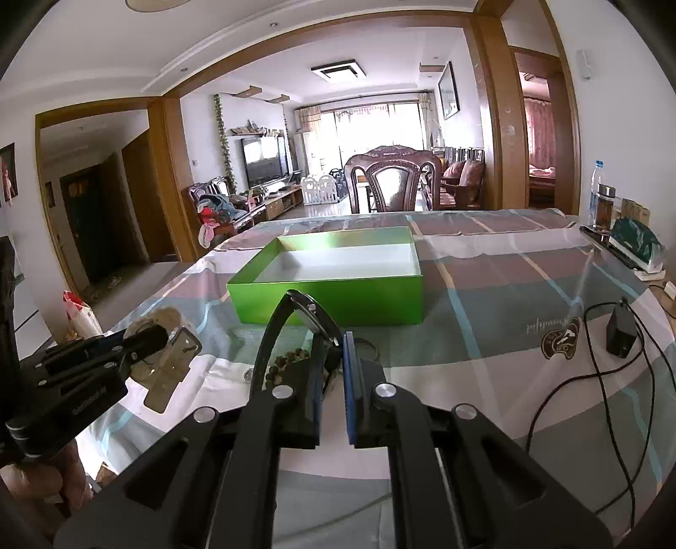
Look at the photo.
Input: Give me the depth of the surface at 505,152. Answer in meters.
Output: Around 1.701 m
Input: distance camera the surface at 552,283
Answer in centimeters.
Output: Around 34.4 cm
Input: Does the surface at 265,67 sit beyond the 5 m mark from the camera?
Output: No
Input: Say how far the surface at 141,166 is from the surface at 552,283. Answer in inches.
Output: Around 172.9 in
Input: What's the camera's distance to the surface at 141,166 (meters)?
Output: Around 2.818 m
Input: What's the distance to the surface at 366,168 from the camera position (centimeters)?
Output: Around 112.0 cm
